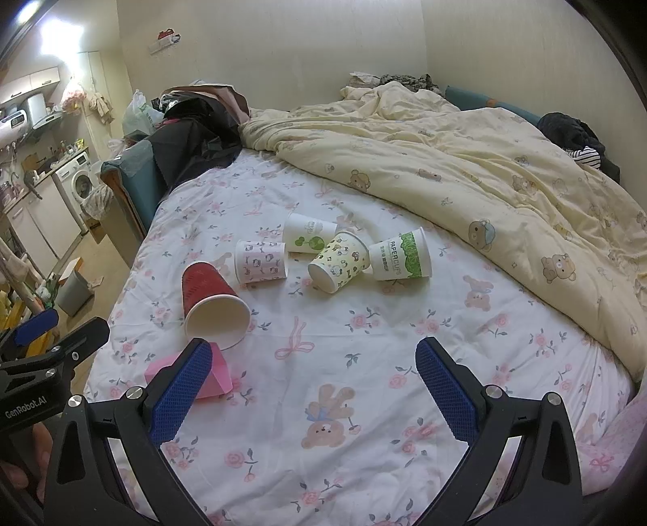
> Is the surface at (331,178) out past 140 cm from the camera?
No
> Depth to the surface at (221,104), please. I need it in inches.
Roughly 39.4 in
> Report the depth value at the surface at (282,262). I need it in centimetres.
Roughly 35.1 cm
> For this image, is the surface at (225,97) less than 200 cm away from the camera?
Yes
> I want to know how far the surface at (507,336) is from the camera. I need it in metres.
Roughly 0.244 m
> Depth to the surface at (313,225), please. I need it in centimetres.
Roughly 39.3 cm
